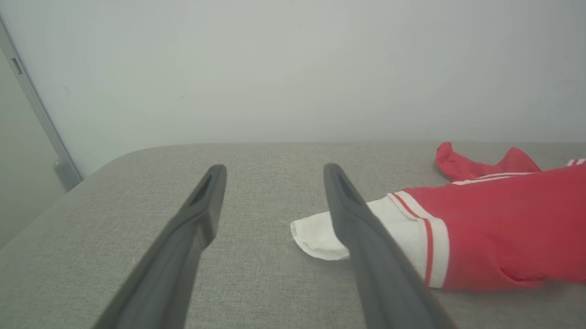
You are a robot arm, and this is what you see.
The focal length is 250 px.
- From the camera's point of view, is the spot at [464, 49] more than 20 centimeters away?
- yes
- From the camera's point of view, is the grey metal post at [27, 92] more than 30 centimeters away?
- yes
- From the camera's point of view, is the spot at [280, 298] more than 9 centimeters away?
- yes
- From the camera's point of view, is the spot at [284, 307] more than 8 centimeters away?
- yes
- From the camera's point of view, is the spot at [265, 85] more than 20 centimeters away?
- yes
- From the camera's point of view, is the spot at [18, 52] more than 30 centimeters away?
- yes
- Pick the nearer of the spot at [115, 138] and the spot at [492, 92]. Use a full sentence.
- Between the spot at [115, 138] and the spot at [492, 92], the one more in the foreground is the spot at [492, 92].
